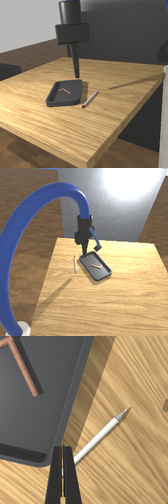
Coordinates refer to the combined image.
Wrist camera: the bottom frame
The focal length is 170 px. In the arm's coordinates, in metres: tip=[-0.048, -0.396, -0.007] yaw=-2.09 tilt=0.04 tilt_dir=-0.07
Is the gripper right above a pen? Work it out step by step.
Pen: pixel (98, 437)
Where the gripper would land: (62, 423)
Offset right in the image ≈ 0.042 m
Offset up in the image ≈ -0.023 m
Image right, in the arm's axes = (cos(yaw), sin(yaw)) = (cos(-2.09), sin(-2.09)) = (-0.496, -0.868)
Image up, in the arm's axes = (-sin(yaw), cos(yaw)) = (0.868, -0.496)
Move = offset right × image right + offset up × image up = 0.042 × (-0.496, -0.868) + (-0.023) × (0.868, -0.496) = (-0.041, -0.025) m
New position = tip + move = (-0.048, -0.396) + (-0.041, -0.025) = (-0.089, -0.421) m
Distance to move = √((-0.041)² + (-0.025)²) = 0.048 m
Lined up (within 0.02 m)? 0.048 ≥ 0.02, so no
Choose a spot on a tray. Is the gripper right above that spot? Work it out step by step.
Tray: pixel (8, 400)
Where the gripper would land: (62, 423)
Offset right in the image ≈ -0.062 m
Offset up in the image ≈ 0.022 m
Image right, in the arm's axes = (cos(yaw), sin(yaw)) = (cos(-2.09), sin(-2.09)) = (-0.496, -0.868)
Image up, in the arm's axes = (-sin(yaw), cos(yaw)) = (0.868, -0.496)
Move = offset right × image right + offset up × image up = -0.062 × (-0.496, -0.868) + 0.022 × (0.868, -0.496) = (0.050, 0.043) m
New position = tip + move = (-0.048, -0.396) + (0.050, 0.043) = (0.002, -0.353) m
Distance to move = √(0.050² + 0.043²) = 0.066 m
Lined up (within 0.02 m)? 0.066 ≥ 0.02, so no
